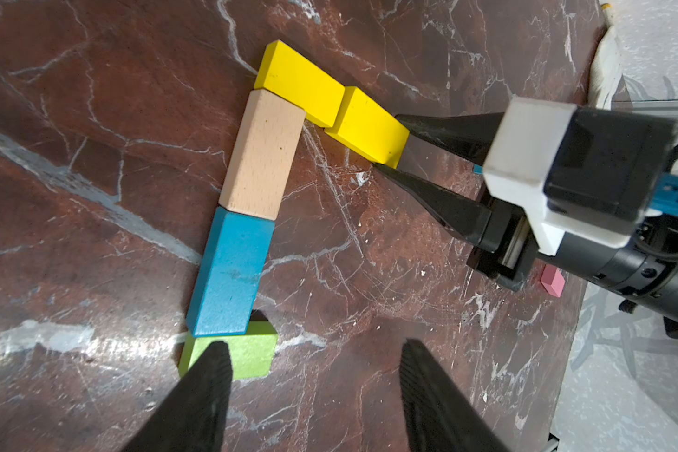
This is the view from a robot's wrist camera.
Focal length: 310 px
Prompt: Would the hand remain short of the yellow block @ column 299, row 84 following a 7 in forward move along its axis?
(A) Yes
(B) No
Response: B

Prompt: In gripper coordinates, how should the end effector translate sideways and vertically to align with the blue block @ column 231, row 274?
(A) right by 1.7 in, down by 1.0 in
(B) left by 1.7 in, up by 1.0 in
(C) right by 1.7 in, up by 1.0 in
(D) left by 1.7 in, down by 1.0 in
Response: D

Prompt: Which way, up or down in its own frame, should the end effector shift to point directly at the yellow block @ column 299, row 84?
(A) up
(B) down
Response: A

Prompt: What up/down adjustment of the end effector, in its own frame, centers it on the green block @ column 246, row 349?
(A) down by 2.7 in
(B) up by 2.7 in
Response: A

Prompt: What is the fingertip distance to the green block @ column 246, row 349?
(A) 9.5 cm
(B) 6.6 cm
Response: A

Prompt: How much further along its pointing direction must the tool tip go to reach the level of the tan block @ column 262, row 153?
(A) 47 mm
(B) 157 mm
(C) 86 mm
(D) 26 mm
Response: C

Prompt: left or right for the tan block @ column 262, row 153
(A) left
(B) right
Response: A

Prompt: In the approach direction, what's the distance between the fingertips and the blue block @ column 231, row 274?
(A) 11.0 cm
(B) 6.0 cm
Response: B

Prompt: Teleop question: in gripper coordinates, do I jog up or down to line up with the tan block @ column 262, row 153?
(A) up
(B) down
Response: A

